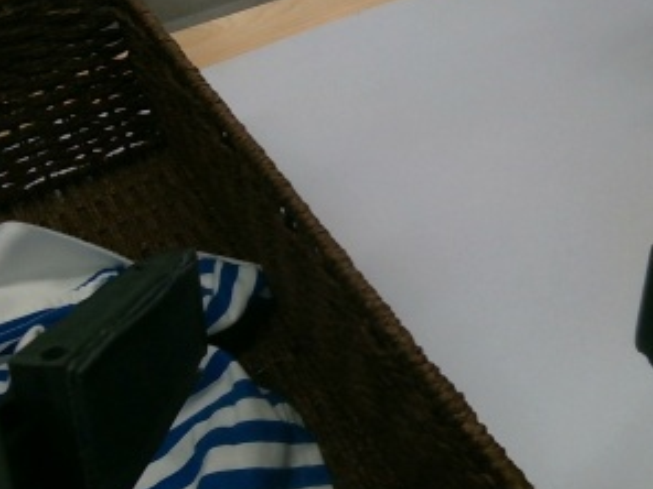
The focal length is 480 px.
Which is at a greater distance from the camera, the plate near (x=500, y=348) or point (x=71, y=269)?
No plate in view, so I can't say.
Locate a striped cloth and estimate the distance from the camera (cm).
(x=223, y=437), 20.0 cm
